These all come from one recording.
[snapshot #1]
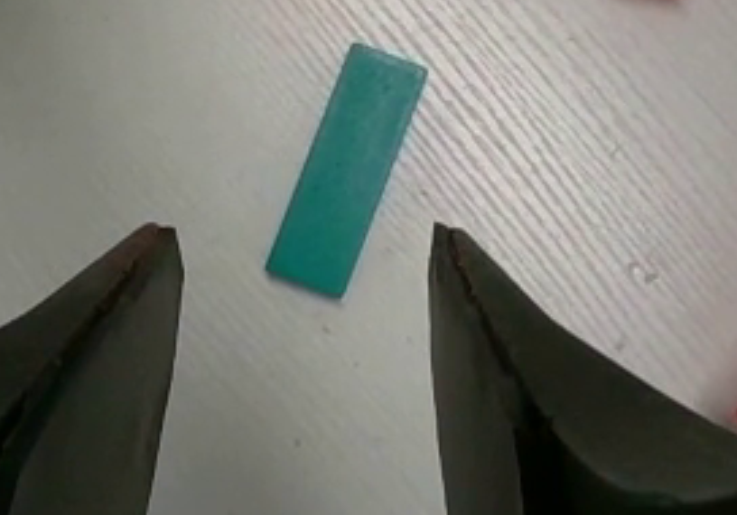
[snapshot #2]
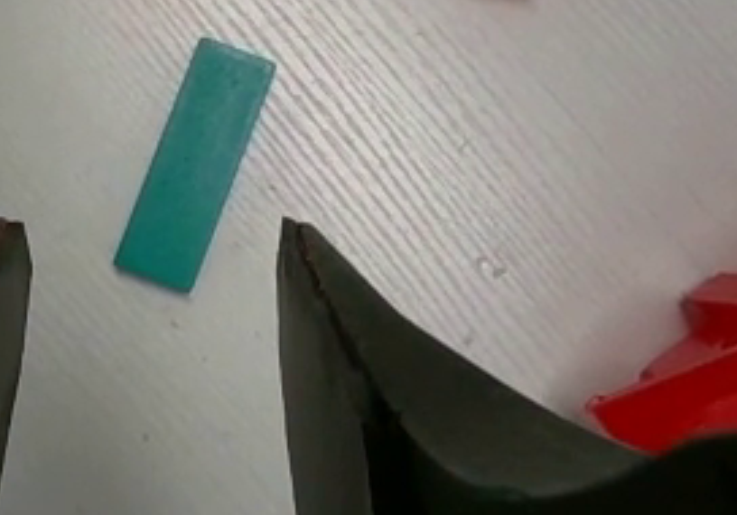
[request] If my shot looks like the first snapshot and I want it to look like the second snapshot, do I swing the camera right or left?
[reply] right
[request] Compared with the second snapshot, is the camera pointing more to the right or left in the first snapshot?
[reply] left
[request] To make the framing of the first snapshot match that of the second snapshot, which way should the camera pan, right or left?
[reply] right
